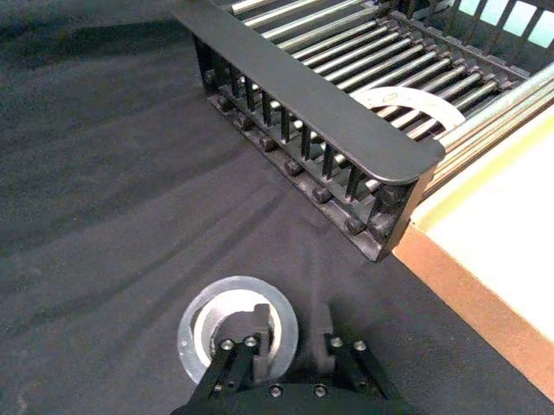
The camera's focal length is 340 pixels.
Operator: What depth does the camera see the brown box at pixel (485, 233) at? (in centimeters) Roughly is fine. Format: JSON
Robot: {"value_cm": 22}
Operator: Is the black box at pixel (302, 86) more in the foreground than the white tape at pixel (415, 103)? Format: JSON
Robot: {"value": true}
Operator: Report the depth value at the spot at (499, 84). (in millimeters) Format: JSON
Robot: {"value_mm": 303}
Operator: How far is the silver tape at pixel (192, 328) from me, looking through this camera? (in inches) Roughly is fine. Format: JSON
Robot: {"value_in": 7}
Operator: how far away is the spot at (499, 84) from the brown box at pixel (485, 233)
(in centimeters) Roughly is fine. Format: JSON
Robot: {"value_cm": 16}
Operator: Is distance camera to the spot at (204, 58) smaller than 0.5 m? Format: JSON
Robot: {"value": true}
